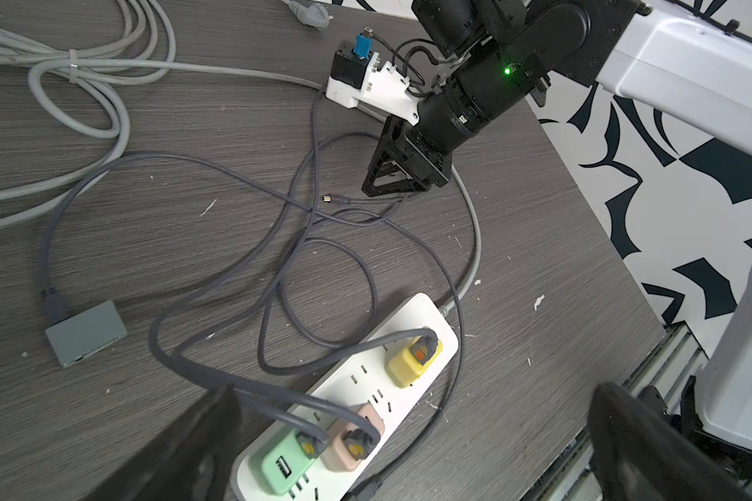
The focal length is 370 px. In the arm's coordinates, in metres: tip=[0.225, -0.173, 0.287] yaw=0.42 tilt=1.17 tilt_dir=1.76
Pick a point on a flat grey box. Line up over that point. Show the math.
Flat grey box: pixel (85, 334)
Spot straight below the gripper: (257, 459)
Offset right in the image ≈ -0.129 m
Offset up in the image ≈ 0.070 m
Image right, in the arm's axes = (cos(yaw), sin(yaw)) = (cos(0.42), sin(0.42)) = (0.913, 0.408)
Image up, in the arm's axes = (-sin(yaw), cos(yaw)) = (-0.408, 0.913)
Move = offset right · image right + offset up · image up = -0.129 · (0.913, 0.408) + 0.070 · (-0.408, 0.913) = (-0.146, 0.011) m
Target = tip + move = (0.225, -0.173) + (-0.146, 0.011) = (0.079, -0.162) m
Length of the move = √((-0.146)² + 0.011²) = 0.146 m
Lined up before moving (within 0.02 m)? 0.146 ≥ 0.02, so no
